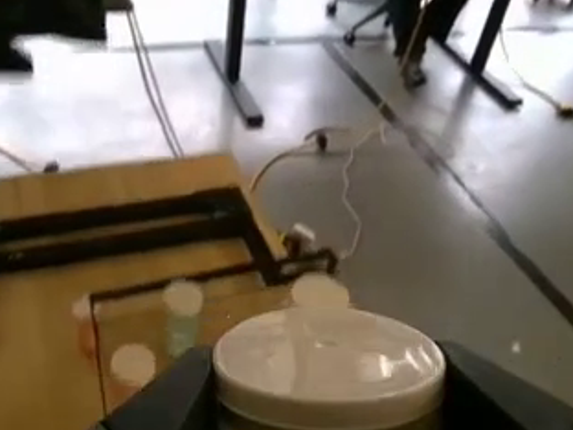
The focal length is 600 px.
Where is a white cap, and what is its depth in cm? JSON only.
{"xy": [325, 368], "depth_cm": 9.2}
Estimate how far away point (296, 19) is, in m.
3.33
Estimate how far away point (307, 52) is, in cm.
306.8
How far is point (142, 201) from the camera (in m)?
0.77
